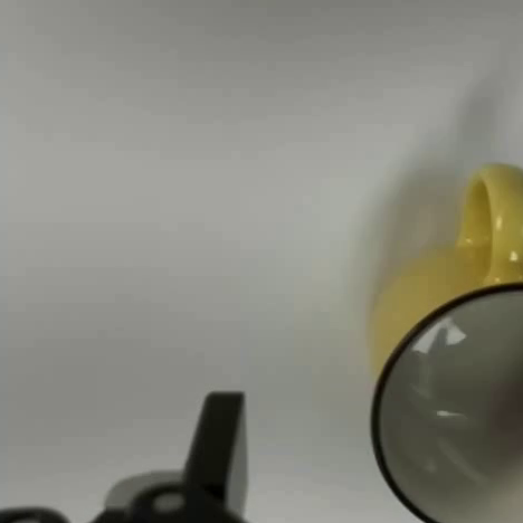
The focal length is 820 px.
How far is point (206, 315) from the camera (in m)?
0.347
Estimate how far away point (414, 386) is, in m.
0.354
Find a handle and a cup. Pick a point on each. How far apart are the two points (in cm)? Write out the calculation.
Handle: pixel (497, 216), depth ≈ 26.5 cm
Cup: pixel (517, 400), depth ≈ 34.8 cm
Offset in the image plane ≈ 7.3 cm
Depth offset = 34.8 - 26.5 = 8.3 cm
Distance = √(offset in the image plane² + depth offset²) = √(7.3² + 8.3²) = 11.1 cm
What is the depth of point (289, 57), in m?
0.311
